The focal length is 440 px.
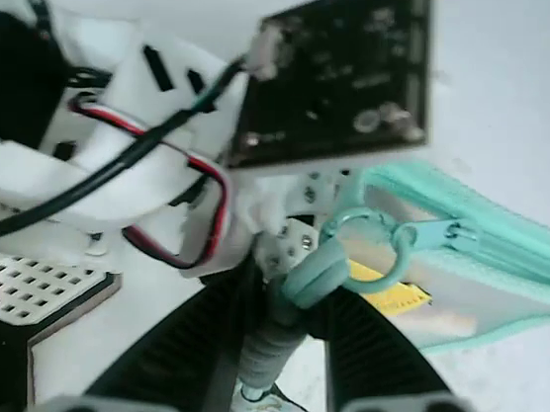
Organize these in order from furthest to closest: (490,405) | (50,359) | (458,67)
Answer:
(458,67)
(490,405)
(50,359)

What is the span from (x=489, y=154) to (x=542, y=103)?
9.6 centimetres

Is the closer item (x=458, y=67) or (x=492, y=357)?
(x=492, y=357)

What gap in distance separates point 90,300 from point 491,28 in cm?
44.4

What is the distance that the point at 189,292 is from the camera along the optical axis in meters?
0.31

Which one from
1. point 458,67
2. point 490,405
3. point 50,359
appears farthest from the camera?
point 458,67

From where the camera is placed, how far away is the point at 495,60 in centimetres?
43.7

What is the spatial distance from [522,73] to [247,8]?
281 mm

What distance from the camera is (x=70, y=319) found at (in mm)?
285

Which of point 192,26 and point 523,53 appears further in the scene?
point 523,53

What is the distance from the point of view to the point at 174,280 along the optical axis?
307mm

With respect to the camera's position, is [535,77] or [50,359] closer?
[50,359]

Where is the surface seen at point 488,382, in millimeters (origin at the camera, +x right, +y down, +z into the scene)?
(166, 138, 342)

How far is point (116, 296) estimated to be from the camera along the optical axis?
29.6 centimetres

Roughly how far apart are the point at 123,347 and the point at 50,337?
0.139ft

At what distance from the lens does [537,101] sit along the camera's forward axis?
0.43 meters

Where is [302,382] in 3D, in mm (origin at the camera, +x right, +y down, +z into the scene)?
(19, 122, 308)

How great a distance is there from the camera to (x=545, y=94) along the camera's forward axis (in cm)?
44.0

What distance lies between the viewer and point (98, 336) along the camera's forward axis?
0.29m

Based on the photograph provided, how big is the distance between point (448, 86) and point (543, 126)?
0.351 ft

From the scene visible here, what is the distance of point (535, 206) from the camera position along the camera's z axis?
1.311 feet

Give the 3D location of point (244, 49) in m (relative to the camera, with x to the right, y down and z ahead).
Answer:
(-0.025, -0.129, 0.371)

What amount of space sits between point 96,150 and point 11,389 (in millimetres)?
192
